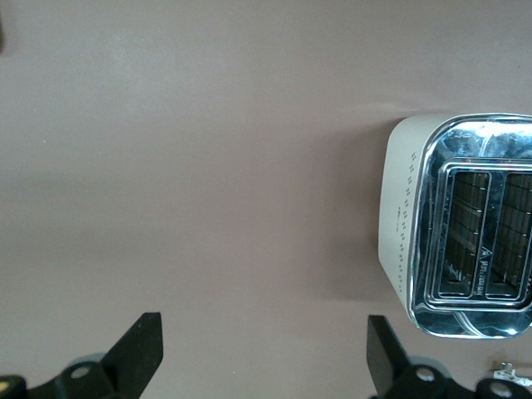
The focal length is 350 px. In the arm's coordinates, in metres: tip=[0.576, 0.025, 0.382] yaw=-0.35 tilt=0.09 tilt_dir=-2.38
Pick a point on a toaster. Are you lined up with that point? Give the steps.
Toaster: pixel (475, 190)
Where the gripper would land: (291, 185)
Offset right in the image ≈ 0.198 m
Offset up in the image ≈ 0.022 m
Image right, in the arm's axes = (cos(yaw), sin(yaw)) = (cos(-0.35), sin(-0.35)) = (0.939, -0.343)
Image up, in the arm's axes = (-sin(yaw), cos(yaw)) = (0.343, 0.939)
Move = offset right · image right + offset up · image up = 0.198 · (0.939, -0.343) + 0.022 · (0.343, 0.939) = (0.193, -0.047) m
Target = tip + move = (0.576, 0.025) + (0.193, -0.047) = (0.769, -0.022) m
Length of the move = √(0.193² + (-0.047)²) = 0.199 m
Lined up (within 0.02 m)? 0.199 ≥ 0.02, so no
